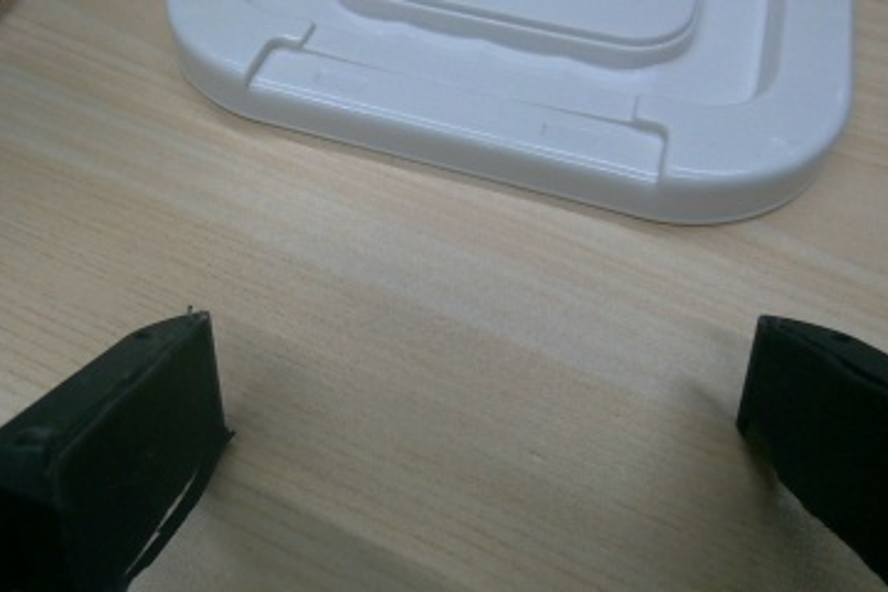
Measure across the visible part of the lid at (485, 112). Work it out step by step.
Real span ≈ 13.8 cm
Opposite edges: (233, 112), (847, 112)
Span in the image = 847 − 233 = 614 px
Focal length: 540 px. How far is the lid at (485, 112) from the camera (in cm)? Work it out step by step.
Distance = focal length × real span / span in the image = 540 × 13.8 / 614 = 12.1 cm
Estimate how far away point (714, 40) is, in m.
0.133
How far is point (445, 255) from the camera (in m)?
0.113
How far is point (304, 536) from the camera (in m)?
0.088
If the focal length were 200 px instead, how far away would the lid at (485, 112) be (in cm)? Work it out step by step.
Distance = focal length × real span / span in the image = 200 × 13.8 / 614 = 4.5 cm
